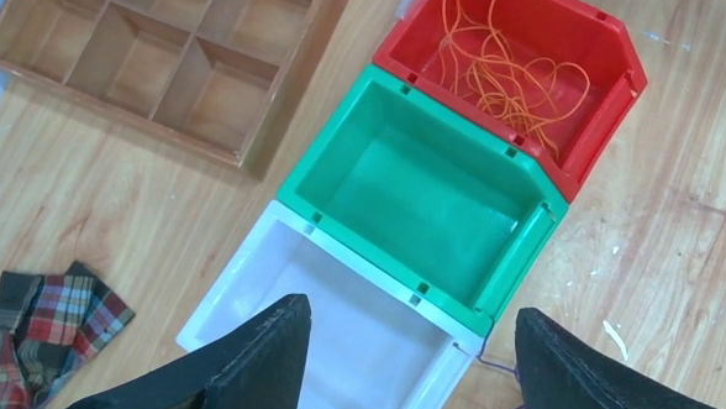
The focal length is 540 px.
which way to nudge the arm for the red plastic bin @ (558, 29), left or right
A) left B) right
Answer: B)
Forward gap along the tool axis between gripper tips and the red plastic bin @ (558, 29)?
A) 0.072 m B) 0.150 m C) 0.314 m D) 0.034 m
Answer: C)
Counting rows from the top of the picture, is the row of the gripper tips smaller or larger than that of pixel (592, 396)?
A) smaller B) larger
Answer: A)
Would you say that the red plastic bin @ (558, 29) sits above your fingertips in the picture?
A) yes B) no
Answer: A)
